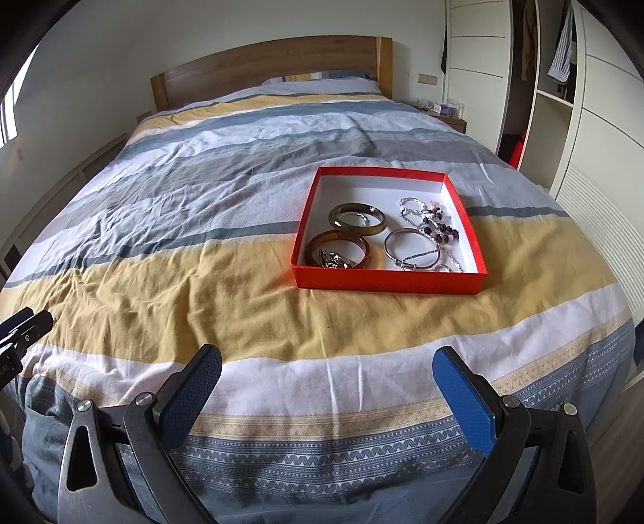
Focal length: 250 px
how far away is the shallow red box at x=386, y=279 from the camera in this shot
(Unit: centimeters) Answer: around 23.7 cm
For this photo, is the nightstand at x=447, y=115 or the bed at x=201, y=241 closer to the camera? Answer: the bed
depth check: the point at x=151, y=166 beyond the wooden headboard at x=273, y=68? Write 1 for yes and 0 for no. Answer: 0
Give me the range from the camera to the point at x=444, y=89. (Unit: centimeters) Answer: around 146.3 cm
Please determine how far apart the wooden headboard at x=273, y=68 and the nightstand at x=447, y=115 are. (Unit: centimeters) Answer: around 131.2 cm
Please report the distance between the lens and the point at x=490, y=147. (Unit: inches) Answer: around 47.2 in
